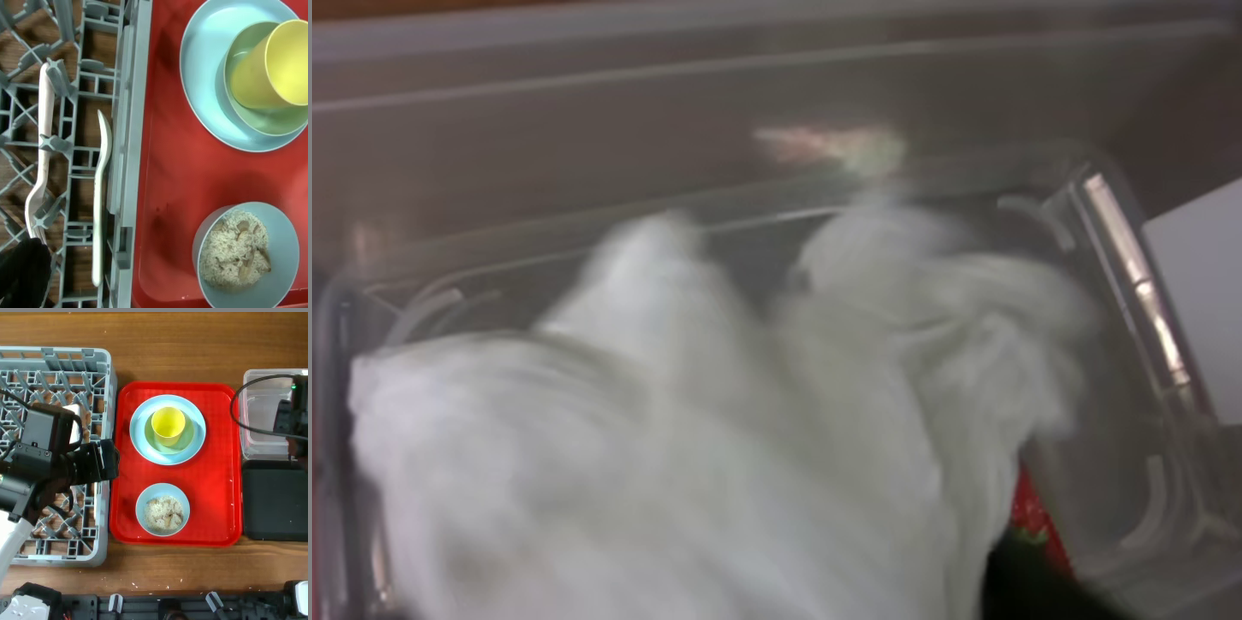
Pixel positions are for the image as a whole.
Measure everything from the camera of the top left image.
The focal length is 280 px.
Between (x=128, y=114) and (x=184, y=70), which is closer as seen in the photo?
(x=128, y=114)

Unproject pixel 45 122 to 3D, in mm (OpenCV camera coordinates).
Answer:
(-91, -26, 244)

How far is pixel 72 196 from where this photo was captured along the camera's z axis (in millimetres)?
277

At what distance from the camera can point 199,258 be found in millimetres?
274

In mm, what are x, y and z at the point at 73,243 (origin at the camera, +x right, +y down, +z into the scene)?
(-74, 84, 267)

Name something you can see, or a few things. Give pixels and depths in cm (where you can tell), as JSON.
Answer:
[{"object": "fork", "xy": [41, 154]}, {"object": "bowl", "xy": [268, 124], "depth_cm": 29.4}]

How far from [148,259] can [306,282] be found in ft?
0.703

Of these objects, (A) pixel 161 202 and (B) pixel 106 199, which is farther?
(A) pixel 161 202

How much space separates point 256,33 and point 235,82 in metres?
0.054

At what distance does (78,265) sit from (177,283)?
10.6 centimetres

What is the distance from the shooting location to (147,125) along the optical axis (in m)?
0.295

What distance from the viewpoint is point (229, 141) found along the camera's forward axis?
0.299 meters

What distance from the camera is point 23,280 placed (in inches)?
3.38

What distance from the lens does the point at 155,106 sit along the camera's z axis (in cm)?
29.8

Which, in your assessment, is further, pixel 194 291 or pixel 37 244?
pixel 194 291

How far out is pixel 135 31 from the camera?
20.2 centimetres

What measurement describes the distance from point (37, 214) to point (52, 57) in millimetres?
147

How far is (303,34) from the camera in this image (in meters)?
0.242
